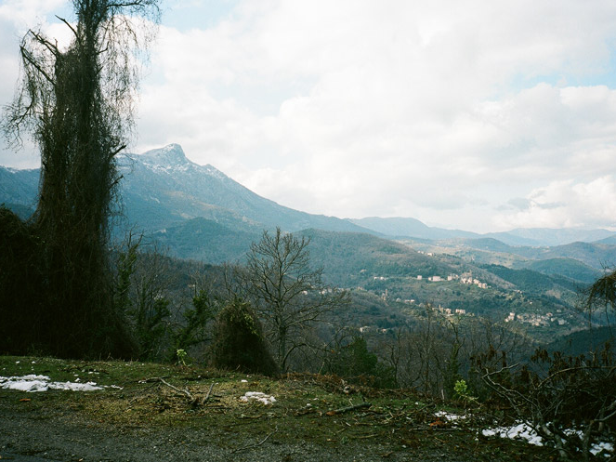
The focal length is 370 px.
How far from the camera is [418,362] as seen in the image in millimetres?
40128

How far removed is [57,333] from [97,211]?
3.48m

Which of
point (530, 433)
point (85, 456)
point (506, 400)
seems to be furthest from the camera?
point (506, 400)

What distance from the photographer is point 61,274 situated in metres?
9.97

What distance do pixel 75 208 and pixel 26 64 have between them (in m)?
4.97

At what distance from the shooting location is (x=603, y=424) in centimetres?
422

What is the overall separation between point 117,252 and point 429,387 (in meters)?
26.6

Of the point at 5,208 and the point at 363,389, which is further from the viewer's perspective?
the point at 5,208

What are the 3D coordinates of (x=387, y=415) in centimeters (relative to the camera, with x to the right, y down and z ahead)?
(116, 268, 547)

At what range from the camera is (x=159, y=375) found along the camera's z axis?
23.9ft

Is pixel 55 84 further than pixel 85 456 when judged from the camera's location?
Yes

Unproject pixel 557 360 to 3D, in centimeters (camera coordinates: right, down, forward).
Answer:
(381, 198, 581)

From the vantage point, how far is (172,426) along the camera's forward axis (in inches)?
184

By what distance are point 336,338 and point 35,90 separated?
25.9 m

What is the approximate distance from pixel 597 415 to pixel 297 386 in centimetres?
478

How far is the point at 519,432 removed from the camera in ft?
15.6

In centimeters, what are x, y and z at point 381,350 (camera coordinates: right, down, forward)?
(968, 1588, 4975)

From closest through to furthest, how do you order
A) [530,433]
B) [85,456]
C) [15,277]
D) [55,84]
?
[85,456], [530,433], [15,277], [55,84]

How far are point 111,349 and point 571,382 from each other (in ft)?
34.6

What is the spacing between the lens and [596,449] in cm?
413

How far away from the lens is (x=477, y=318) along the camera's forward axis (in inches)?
2340

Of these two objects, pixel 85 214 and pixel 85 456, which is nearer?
pixel 85 456

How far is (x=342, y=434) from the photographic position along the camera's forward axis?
4.69 m
